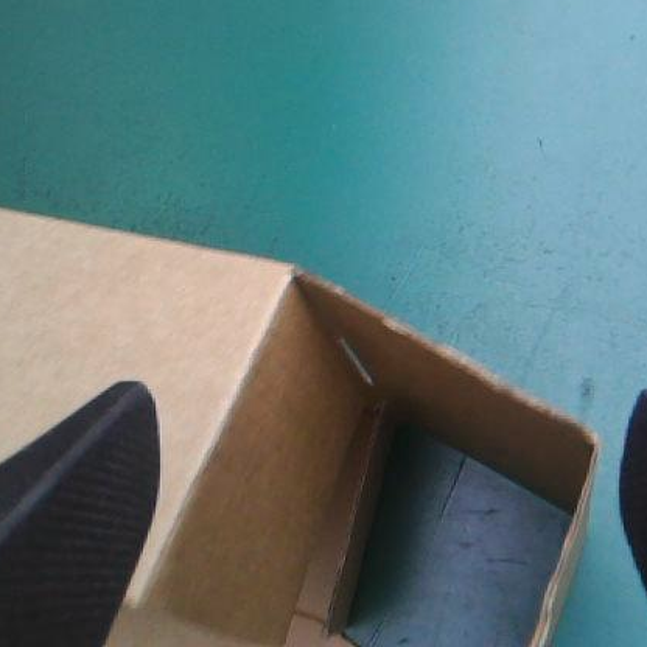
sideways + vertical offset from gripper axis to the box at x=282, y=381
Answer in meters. Left by 0.040 meters / down by 0.081 meters
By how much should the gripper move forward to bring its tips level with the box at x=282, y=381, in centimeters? ~15.1 centimeters
